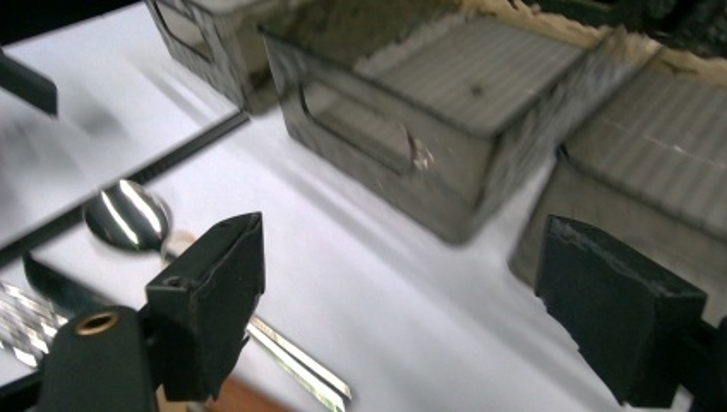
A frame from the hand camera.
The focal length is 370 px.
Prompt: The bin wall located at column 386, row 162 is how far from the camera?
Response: 19.3 cm

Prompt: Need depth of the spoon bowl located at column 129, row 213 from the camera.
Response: 20.4 cm

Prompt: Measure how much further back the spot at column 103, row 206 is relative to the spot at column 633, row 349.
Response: 13.5 cm

